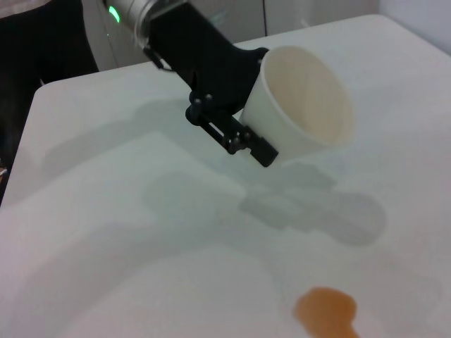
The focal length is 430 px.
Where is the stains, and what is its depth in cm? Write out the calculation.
Pixel: (328, 310)
Opposite edges: (293, 312), (356, 312)
Span in the image = 356 - 293 = 63 px
Actual span ≈ 4.7 cm
Depth = focal length × actual span / span in the image = 430 × 4.7 / 63 = 32.1 cm
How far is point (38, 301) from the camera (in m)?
0.366
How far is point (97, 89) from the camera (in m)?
0.668
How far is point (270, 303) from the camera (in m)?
0.341
